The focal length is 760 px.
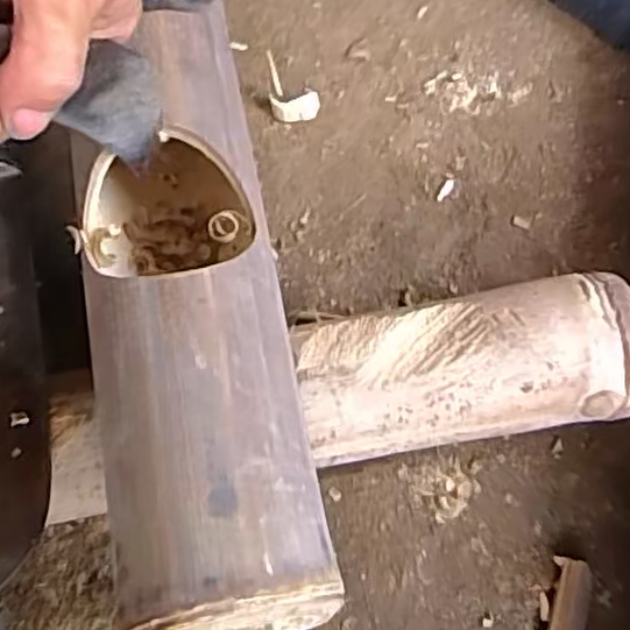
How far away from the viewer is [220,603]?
0.753 ft

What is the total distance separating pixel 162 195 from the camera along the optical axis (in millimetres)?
400

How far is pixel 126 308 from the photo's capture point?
0.936 ft

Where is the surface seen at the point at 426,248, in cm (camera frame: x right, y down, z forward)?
(6.3, -3.7, 43.0)

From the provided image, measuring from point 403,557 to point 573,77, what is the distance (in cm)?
31.2

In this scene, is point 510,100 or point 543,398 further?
point 510,100

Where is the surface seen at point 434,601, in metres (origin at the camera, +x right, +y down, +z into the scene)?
(0.057, 0.136, 0.349)

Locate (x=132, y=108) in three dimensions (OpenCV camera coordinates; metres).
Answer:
(-0.070, -0.079, 0.302)

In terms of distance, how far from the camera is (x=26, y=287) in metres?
0.360

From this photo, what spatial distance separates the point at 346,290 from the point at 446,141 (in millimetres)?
115

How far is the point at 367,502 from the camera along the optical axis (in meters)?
0.365

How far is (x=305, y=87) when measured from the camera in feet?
1.549

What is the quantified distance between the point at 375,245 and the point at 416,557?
17.3 centimetres

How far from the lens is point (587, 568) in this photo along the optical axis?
14.03 inches

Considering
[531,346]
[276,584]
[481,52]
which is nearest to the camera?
[276,584]

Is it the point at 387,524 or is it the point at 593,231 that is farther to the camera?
the point at 593,231

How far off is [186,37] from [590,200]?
0.245 metres

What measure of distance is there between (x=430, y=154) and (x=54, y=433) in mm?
266

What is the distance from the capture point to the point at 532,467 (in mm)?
381

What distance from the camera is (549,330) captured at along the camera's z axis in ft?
1.123

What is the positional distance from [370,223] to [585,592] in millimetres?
225

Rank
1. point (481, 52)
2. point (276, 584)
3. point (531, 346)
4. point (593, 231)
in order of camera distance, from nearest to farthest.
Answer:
point (276, 584), point (531, 346), point (593, 231), point (481, 52)

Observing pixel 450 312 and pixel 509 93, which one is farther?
pixel 509 93
